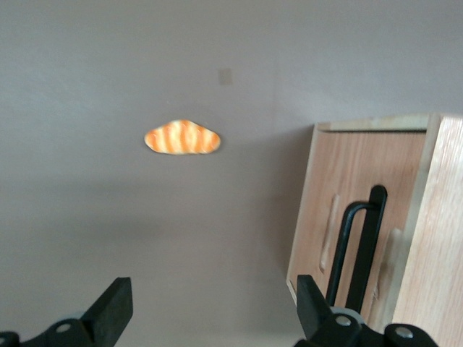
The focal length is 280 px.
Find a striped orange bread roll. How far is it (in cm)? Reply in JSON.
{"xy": [182, 137], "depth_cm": 50.4}
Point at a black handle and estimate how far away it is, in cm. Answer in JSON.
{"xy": [367, 246], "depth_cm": 30.9}
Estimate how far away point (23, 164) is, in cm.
53.4
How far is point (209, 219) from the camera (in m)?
0.565
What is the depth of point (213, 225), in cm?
56.8
